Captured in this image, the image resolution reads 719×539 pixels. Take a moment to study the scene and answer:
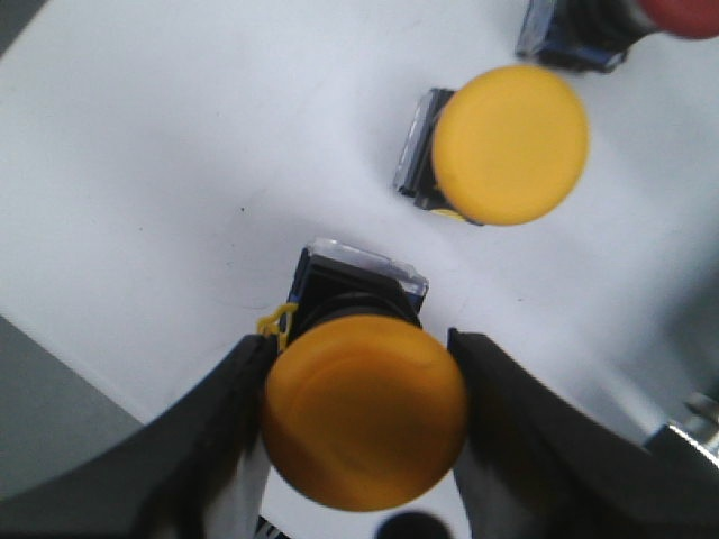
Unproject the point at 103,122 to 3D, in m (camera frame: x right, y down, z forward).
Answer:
(-0.090, -0.043, 0.196)

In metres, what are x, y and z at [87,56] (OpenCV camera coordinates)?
(-0.094, -0.065, 0.192)

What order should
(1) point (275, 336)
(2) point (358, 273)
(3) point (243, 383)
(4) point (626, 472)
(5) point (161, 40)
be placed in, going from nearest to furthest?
(4) point (626, 472) < (3) point (243, 383) < (1) point (275, 336) < (2) point (358, 273) < (5) point (161, 40)

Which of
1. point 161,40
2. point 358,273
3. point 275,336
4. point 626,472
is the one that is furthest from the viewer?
point 161,40

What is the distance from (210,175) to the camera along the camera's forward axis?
20.2cm

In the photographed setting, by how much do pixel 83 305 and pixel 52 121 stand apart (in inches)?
2.62

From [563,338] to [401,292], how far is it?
98 millimetres

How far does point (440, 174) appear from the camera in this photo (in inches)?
5.33

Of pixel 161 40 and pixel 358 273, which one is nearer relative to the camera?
pixel 358 273

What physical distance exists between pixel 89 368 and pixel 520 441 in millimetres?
177

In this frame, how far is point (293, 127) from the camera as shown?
20.2cm

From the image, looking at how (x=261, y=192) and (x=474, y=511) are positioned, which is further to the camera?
(x=261, y=192)

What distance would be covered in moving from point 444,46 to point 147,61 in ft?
0.346

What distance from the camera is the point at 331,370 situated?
0.097 metres

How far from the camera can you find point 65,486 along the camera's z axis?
2.53 inches

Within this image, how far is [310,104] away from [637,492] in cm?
16.6

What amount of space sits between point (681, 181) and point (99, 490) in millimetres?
226

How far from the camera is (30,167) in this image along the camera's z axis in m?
0.195

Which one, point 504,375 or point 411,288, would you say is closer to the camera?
point 504,375

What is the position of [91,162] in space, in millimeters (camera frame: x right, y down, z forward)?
(-95, -29, 197)

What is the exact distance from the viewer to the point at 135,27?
19.2cm

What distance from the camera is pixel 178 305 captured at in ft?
0.680

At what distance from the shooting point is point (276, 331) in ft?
0.516
